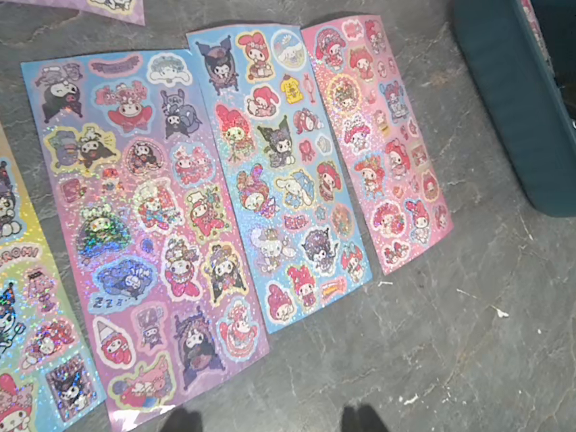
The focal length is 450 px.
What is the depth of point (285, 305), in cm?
26.5
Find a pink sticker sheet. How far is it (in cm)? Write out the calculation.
Position in the image: (357, 72)
Edges: (338, 19), (420, 254)
Span in the image = √((420 - 338)² + (254 - 19)²) = 249 px
True span ≈ 17.0 cm
Distance = focal length · true span / span in the image = 450 · 17.0 / 249 = 30.7 cm
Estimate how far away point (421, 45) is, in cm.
38.5
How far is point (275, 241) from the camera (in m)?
0.268
